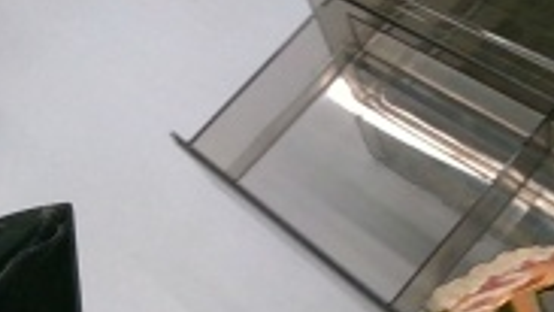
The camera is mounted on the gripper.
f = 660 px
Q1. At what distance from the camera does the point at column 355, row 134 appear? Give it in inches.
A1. 11.4 in

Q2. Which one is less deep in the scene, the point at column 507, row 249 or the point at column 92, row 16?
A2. the point at column 507, row 249

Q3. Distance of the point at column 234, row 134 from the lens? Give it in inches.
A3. 7.7 in

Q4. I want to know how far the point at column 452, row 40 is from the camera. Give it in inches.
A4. 6.7 in

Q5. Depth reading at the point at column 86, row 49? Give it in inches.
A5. 15.3 in

